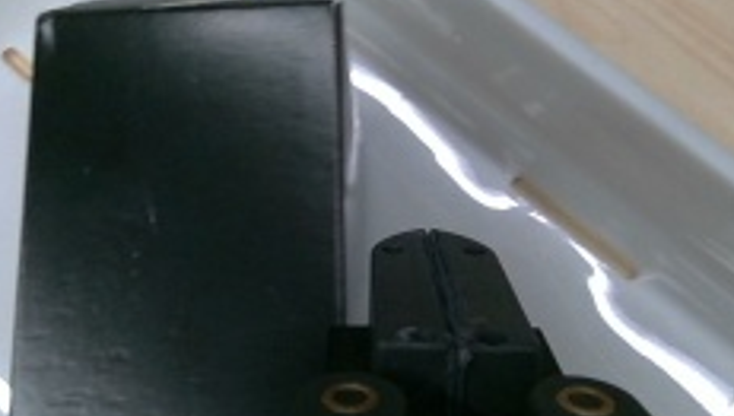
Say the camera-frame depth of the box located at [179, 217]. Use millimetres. The box located at [179, 217] sits about 116 millimetres away.
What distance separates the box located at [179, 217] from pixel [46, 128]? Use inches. Estimated: 1.2 inches.
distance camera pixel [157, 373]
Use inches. The camera is 4.4 inches from pixel [157, 373].
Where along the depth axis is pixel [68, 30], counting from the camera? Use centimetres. Somewhere near 12.4 centimetres.
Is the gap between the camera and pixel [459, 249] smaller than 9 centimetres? no
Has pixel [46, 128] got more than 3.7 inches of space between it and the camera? yes
